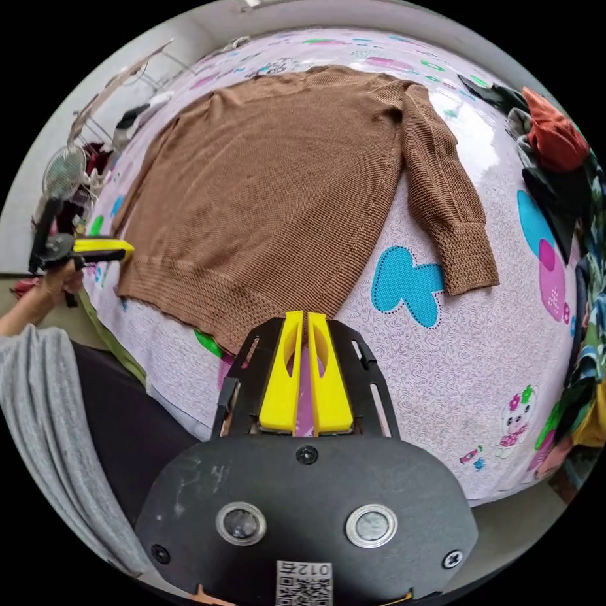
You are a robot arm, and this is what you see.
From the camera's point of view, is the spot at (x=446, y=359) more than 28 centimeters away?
No.

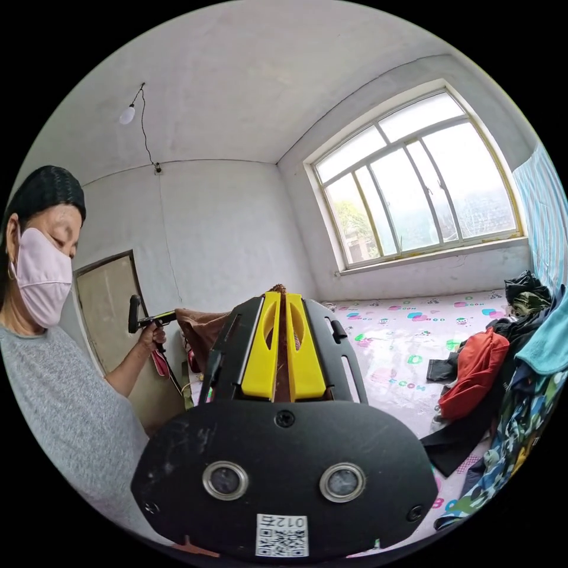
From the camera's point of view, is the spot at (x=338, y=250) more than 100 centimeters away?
Yes.

